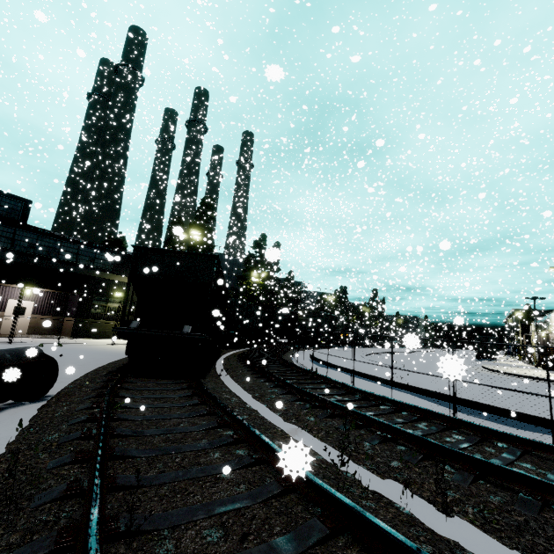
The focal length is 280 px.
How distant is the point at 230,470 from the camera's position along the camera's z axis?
3.59 meters

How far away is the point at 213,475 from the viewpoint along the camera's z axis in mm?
3473

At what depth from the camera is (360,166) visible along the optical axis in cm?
546

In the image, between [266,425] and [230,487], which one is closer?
[230,487]

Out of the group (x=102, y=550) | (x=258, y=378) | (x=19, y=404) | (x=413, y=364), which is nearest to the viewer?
(x=102, y=550)

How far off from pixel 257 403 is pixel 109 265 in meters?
22.2

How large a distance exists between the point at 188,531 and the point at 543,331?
59284 mm

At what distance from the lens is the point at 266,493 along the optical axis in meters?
3.10

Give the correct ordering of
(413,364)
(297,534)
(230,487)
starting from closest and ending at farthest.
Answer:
(297,534) < (230,487) < (413,364)

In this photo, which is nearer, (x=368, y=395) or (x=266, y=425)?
(x=266, y=425)

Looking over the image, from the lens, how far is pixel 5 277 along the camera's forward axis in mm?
18785

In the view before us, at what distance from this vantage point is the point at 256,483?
11.1ft

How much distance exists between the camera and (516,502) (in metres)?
3.39

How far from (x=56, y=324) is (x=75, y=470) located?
24.7 m

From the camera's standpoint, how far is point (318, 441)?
5179 mm

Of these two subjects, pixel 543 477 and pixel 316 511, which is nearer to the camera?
pixel 316 511

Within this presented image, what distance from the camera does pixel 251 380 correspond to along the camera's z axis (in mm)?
10235

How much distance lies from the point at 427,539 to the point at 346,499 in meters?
0.88

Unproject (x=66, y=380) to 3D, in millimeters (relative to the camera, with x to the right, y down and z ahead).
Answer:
(-6141, 3022, 8161)

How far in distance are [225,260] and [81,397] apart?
3998 cm

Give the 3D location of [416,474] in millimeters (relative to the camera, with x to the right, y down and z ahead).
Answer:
(2012, 2855, 4048)

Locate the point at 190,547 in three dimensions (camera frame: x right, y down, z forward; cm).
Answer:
(-72, 225, 232)

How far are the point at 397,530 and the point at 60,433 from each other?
4.82 m
